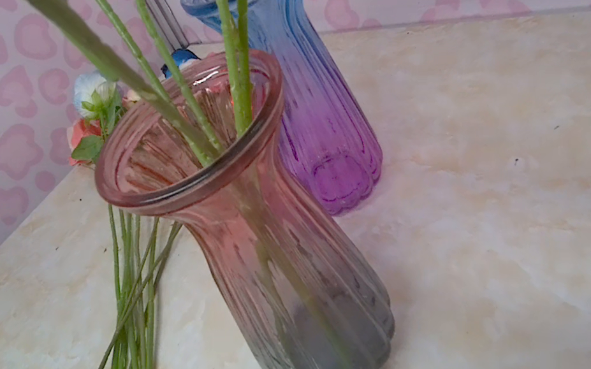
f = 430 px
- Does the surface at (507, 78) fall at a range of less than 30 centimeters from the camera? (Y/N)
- N
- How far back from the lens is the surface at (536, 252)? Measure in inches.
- 12.8 inches
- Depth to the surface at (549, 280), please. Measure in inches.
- 12.2 inches
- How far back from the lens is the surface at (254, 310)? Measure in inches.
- 9.6 inches
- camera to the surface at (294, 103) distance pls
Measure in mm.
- 348 millimeters
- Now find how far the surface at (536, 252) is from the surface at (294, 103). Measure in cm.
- 20.8 centimeters
